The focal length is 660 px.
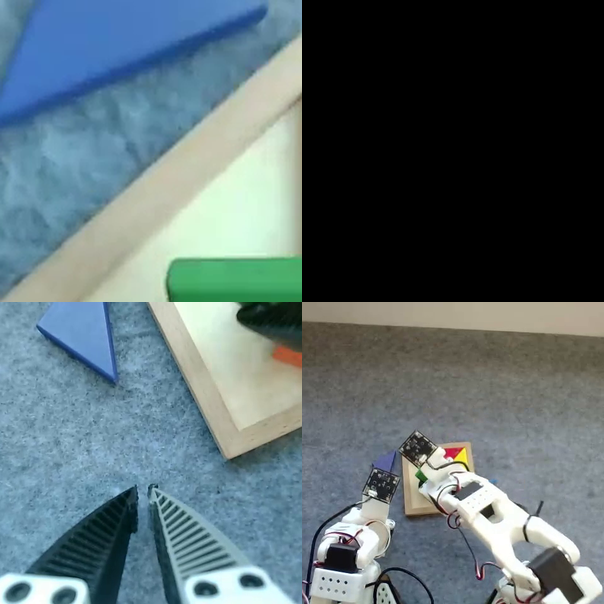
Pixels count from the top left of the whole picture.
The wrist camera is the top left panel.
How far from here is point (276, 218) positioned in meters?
0.142

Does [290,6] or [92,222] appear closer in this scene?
[92,222]

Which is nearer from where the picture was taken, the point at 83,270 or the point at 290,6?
the point at 83,270

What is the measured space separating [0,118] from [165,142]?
0.034 meters

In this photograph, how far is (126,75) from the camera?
5.91 inches

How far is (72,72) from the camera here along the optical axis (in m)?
0.146

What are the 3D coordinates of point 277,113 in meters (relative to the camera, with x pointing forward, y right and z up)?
(0.145, 0.028, 0.009)

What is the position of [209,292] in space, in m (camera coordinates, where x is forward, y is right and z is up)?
(0.099, 0.008, -0.021)

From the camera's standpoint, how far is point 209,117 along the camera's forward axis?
145 mm

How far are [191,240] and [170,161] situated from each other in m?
0.017

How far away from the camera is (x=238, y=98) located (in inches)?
5.74

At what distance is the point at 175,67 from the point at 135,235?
42mm

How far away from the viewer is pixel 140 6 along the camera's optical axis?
0.151 meters

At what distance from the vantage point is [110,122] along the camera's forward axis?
15.2 centimetres

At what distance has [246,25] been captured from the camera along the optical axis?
155mm
